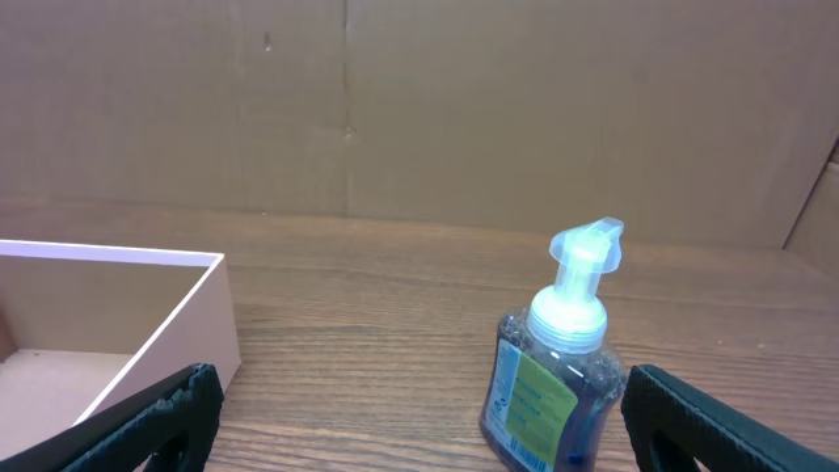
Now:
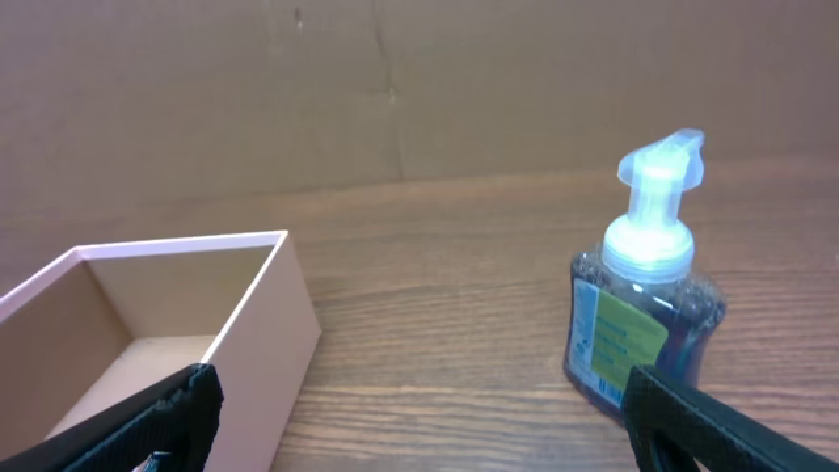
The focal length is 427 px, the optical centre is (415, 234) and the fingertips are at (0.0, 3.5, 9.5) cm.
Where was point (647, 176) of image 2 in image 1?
[574, 255]
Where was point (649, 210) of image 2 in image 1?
[573, 285]
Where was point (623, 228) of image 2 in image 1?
[548, 298]
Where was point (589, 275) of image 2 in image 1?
[513, 338]
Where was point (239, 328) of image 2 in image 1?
[157, 349]
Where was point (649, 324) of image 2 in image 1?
[562, 390]
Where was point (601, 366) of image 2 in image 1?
[514, 425]
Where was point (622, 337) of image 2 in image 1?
[536, 400]
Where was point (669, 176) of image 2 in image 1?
[592, 258]
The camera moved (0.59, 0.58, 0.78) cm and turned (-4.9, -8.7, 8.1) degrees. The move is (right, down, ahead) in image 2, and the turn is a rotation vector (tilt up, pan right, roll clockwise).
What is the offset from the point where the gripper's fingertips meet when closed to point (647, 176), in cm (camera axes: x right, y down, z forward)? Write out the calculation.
Match in image 1: (574, 255)
Lens distortion: small
Without the rotation = (574, 255) rotated by (4.9, 8.7, -8.1) degrees = (652, 190)
Parallax in y = 190 - 176 = 14 px
Pixels from centre = 190 - 234 = -44 px
Depth = (focal length * move down - pixels from centre * move ahead) / parallax = (427 * 0.58 - (-44) * 0.78) / 14 = (247.66 - (-34.32)) / 14 = 281.98 / 14 = 20.1 cm
Right of the camera = (x - centre x) * depth / focal length = (647 - 415) * 20.1 / 427 = 10.9 cm
Down from the camera = (y - centre y) * depth / focal length = (176 - 234) * 20.1 / 427 = -2.7 cm
From the fingertips = (right, down, depth) - fingertips = (10.9, -2.7, 20.1) - (0.0, 3.5, 9.5) = (10.9, -6.2, 10.6) cm
If I closed now, would that point be between the fingertips? no
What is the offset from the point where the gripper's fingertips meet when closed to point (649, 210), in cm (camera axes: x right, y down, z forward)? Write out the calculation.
Match in image 1: (573, 285)
Lens distortion: small
Without the rotation = (573, 285) rotated by (4.9, 8.7, -8.1) degrees = (654, 222)
Parallax in y = 222 - 210 = 12 px
Pixels from centre = 222 - 234 = -12 px
Depth = (focal length * move down - pixels from centre * move ahead) / parallax = (427 * 0.58 - (-12) * 0.78) / 12 = (247.66 - (-9.36)) / 12 = 257.02 / 12 = 21.4 cm
Right of the camera = (x - centre x) * depth / focal length = (649 - 415) * 21.4 / 427 = 11.7 cm
Down from the camera = (y - centre y) * depth / focal length = (210 - 234) * 21.4 / 427 = -1.2 cm
From the fingertips = (right, down, depth) - fingertips = (11.7, -1.2, 21.4) - (0.0, 3.5, 9.5) = (11.7, -4.7, 11.9) cm
If I closed now, would that point be between the fingertips? no
